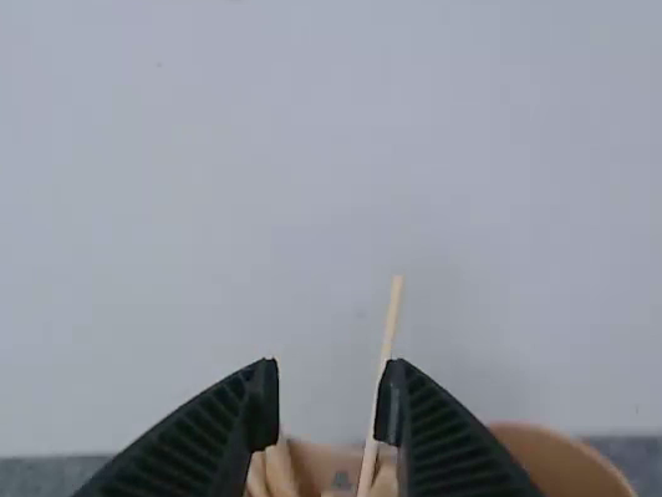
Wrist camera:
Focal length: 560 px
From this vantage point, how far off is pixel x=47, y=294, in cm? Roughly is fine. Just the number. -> 40
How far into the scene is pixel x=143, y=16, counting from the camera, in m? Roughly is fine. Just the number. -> 0.31
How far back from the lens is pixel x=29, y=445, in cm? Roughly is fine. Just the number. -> 45
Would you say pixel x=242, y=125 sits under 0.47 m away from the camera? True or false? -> true
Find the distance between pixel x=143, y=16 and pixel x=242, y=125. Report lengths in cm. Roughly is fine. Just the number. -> 8
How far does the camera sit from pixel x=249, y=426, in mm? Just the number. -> 112
